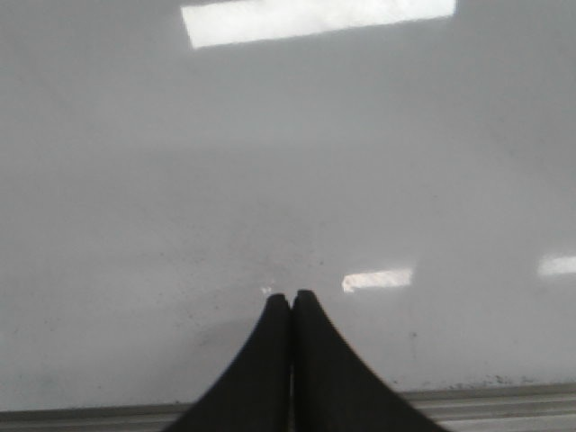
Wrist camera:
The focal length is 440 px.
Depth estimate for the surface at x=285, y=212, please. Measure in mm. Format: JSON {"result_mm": 158}
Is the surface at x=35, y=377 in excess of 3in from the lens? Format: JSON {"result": true}
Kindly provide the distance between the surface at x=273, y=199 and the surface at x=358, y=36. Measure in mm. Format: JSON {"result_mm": 66}
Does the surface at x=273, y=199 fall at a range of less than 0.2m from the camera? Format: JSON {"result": true}
